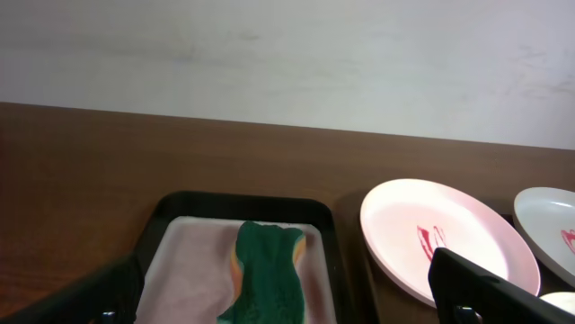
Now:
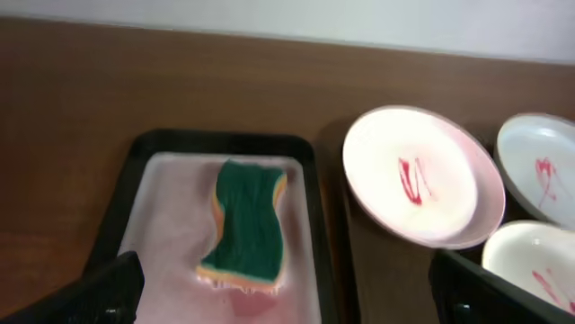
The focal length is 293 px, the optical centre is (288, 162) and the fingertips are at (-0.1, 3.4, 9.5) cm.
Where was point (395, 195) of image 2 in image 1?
[418, 261]
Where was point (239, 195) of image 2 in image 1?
[258, 253]
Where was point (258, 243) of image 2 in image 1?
[278, 301]
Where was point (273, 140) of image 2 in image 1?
[292, 205]
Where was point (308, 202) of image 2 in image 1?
[328, 265]
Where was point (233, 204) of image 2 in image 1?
[252, 262]
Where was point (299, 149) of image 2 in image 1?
[317, 216]
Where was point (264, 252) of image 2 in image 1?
[284, 311]
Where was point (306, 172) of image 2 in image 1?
[325, 237]
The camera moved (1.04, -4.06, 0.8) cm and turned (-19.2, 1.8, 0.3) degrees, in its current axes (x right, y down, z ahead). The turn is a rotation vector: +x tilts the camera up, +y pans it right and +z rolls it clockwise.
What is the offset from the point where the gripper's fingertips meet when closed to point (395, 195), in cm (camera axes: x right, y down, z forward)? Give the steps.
In image 1: (418, 261)
Lens distortion: small
Corrected for the turn = (418, 261) rotated by (19.2, -1.8, -0.3) degrees = (401, 158)
Parallax in y = 158 - 195 = -37 px
Pixels from centre = 158 - 162 = -4 px
Depth = (focal length · move down - pixels from centre · move ahead) / parallax = (293 · (-4.06) - (-4) · 0.8) / (-37) = (-1189.58 - (-3.2)) / (-37) = -1186.38 / (-37) = 32.1 cm
Right of the camera = (x - centre x) · depth / focal length = (395 - 288) · 32.1 / 293 = 11.7 cm
Down from the camera = (y - centre y) · depth / focal length = (195 - 162) · 32.1 / 293 = 3.6 cm
From the fingertips = (right, down, depth) - fingertips = (11.7, 3.6, 32.1) - (-0.1, 3.4, 9.5) = (11.8, 0.2, 22.6) cm
If I closed now, would that point be between the fingertips? no
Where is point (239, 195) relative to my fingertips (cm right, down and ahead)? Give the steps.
In image 1: (258, 253)
Lens distortion: small
Corrected for the turn = (258, 253) rotated by (19.2, -1.8, -0.3) degrees = (250, 152)
Parallax in y = 152 - 195 = -43 px
Pixels from centre = 152 - 162 = -10 px
Depth = (focal length · move down - pixels from centre · move ahead) / parallax = (293 · (-4.06) - (-10) · 0.8) / (-43) = (-1189.58 - (-8)) / (-43) = -1181.58 / (-43) = 27.5 cm
Right of the camera = (x - centre x) · depth / focal length = (239 - 288) · 27.5 / 293 = -4.6 cm
Down from the camera = (y - centre y) · depth / focal length = (195 - 162) · 27.5 / 293 = 3.1 cm
From the fingertips = (right, down, depth) - fingertips = (-4.6, 3.1, 27.5) - (-0.1, 3.4, 9.5) = (-4.5, -0.3, 18.0) cm
If I closed now, would that point be between the fingertips? no
